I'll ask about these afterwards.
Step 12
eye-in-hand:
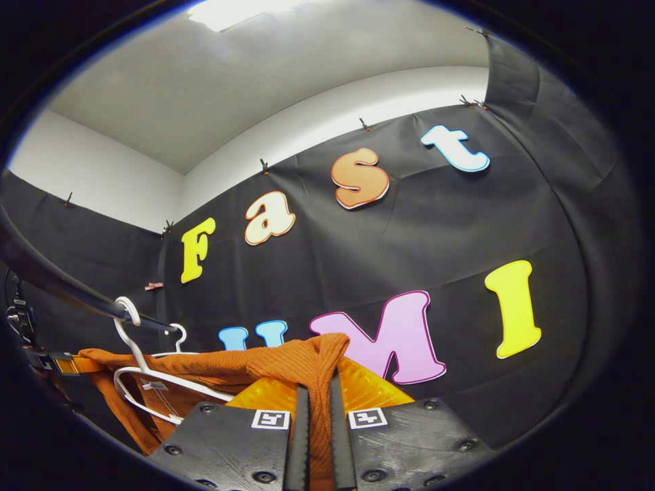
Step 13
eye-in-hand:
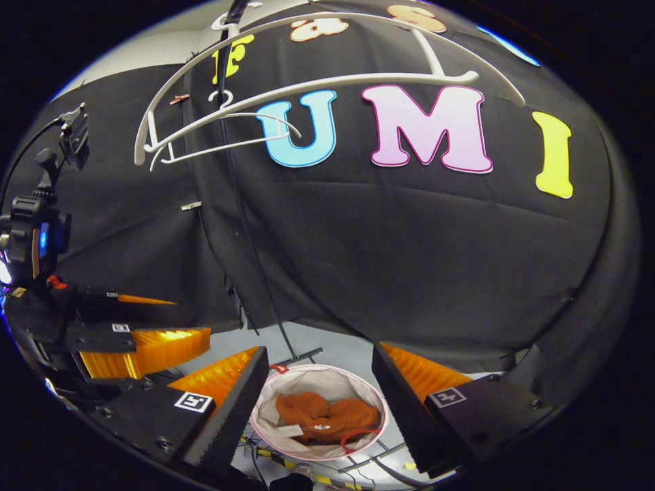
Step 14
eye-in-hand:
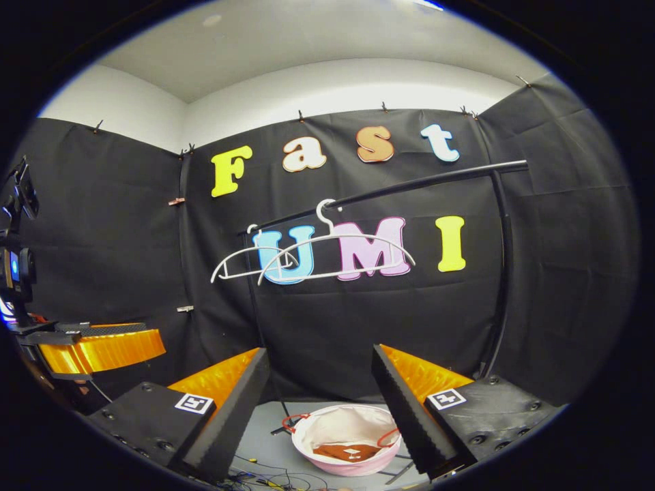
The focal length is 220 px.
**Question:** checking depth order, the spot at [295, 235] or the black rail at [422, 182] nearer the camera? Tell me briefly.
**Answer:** The black rail at [422, 182] is closer.

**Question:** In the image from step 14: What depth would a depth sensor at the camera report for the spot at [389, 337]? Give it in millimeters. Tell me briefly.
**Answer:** It's roughly 951 millimeters from the lens.

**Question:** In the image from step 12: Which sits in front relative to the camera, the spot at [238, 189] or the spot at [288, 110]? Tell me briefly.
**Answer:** The spot at [238, 189] is closest.

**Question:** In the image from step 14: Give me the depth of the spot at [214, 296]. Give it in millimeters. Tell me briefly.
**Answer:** Approximately 1065 millimeters.

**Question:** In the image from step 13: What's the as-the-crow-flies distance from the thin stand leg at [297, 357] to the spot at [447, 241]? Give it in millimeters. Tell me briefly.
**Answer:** Best guess: 805 millimeters.

